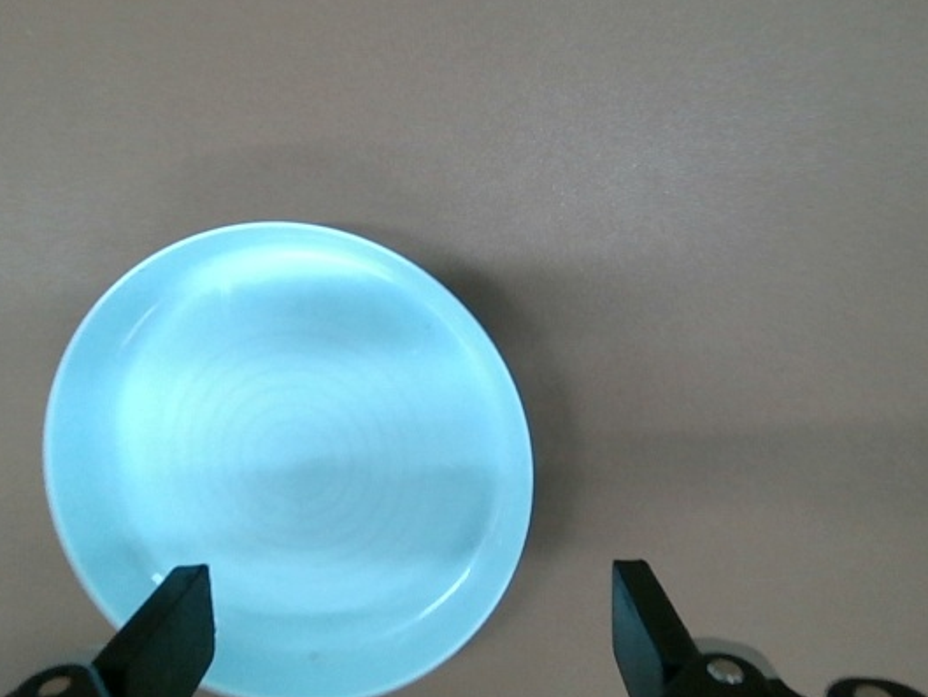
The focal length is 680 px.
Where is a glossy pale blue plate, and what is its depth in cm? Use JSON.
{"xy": [283, 411], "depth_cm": 27.4}
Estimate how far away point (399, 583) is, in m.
0.278
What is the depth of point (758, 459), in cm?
26.3
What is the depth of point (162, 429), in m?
0.278
